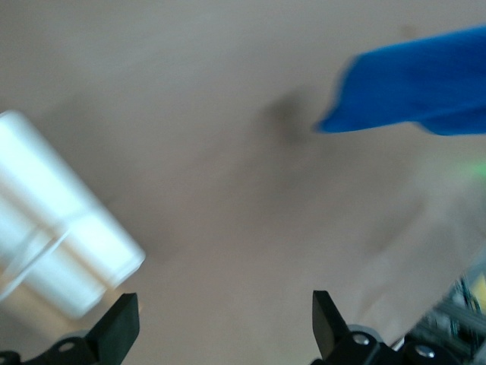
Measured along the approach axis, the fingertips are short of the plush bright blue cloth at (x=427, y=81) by 185 mm.
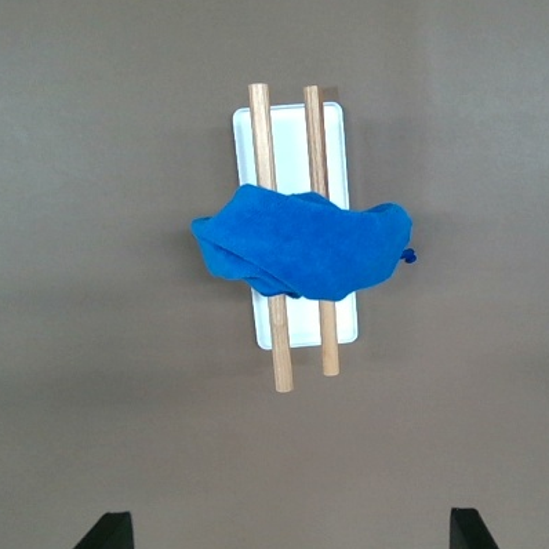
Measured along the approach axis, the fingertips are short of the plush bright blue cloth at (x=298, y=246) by 236 mm.
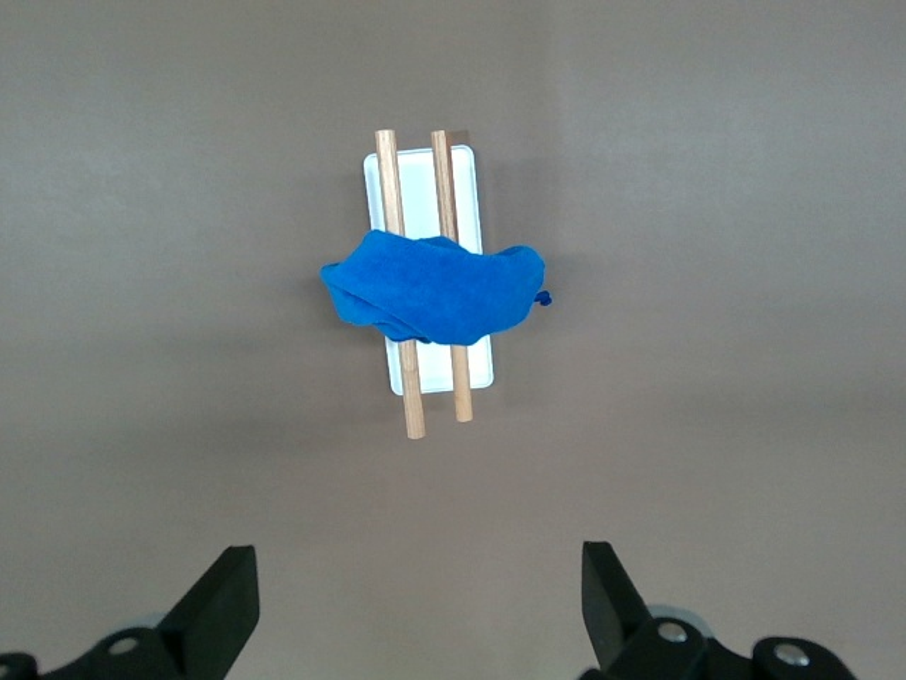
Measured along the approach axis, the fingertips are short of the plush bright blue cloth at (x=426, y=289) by 242 mm.
